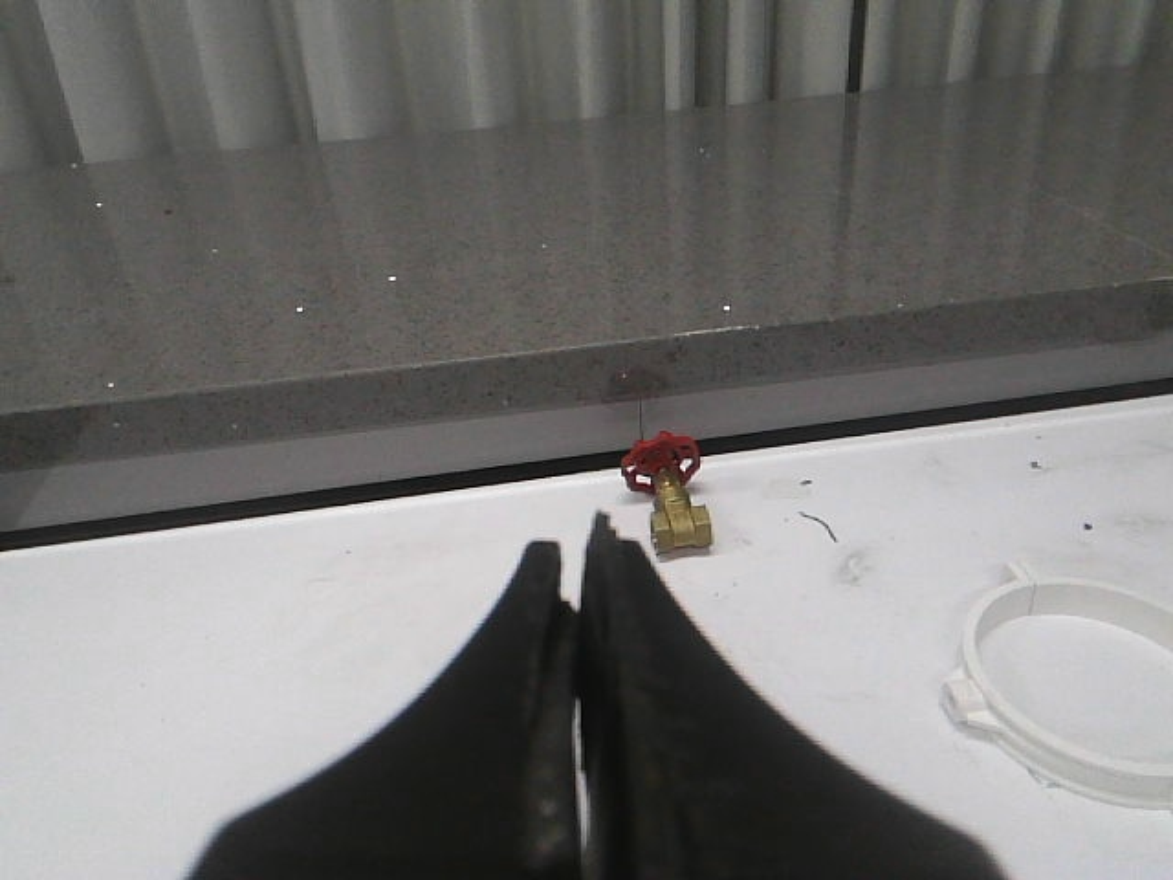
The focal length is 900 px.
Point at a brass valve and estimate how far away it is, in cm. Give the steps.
Pixel: (662, 462)
Edges: (656, 436), (675, 548)
Span in the image = sqrt((675 - 656)^2 + (548 - 436)^2) = 114 px
Actual span: about 7.2 cm
Depth = focal length * actual span / span in the image = 900 * 7.2 / 114 = 56.8 cm
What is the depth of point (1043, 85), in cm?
111.9
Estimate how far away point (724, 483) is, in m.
0.59
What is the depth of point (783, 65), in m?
1.16
